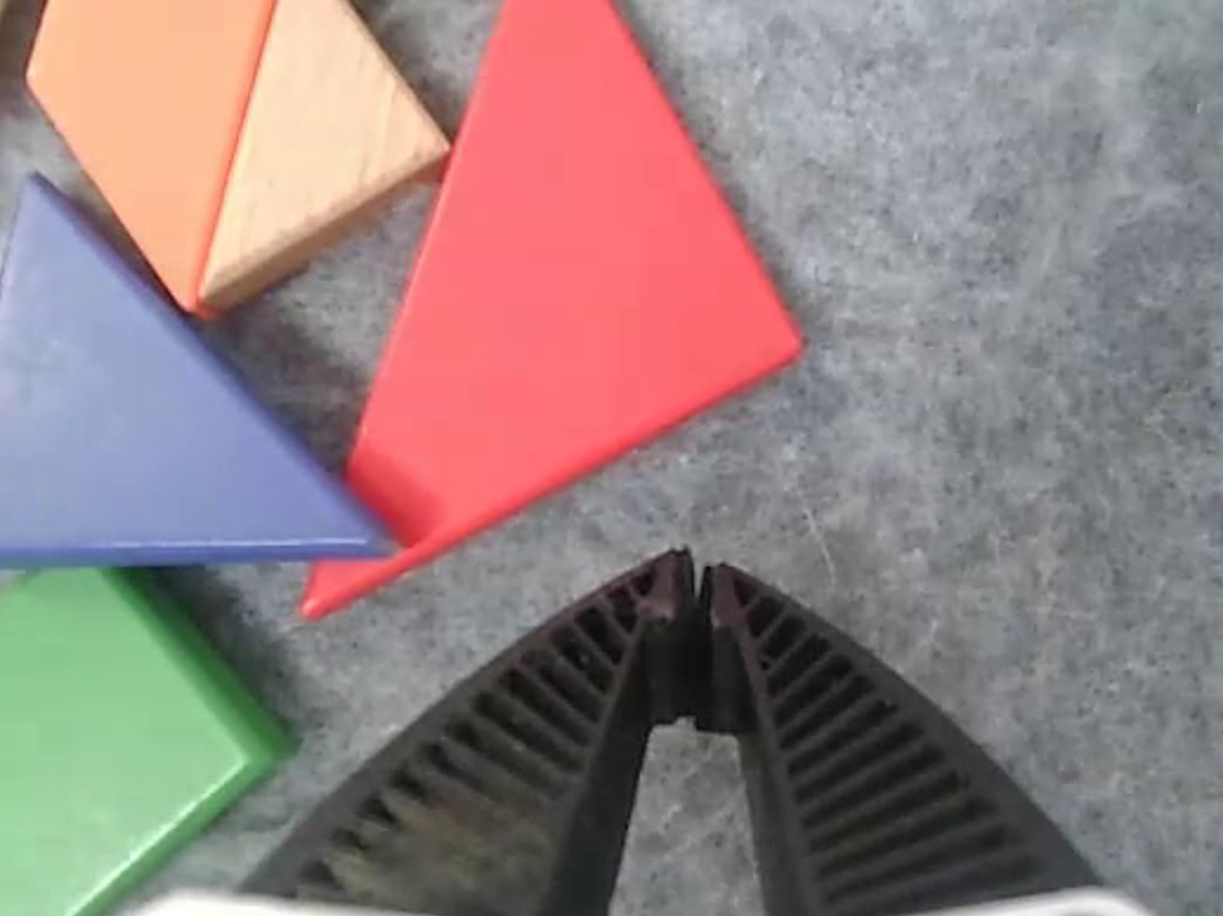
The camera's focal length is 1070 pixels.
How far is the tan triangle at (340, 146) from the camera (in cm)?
13.3
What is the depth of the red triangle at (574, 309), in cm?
13.4
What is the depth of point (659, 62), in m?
0.143
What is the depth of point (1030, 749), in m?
0.138
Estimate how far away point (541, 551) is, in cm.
13.7
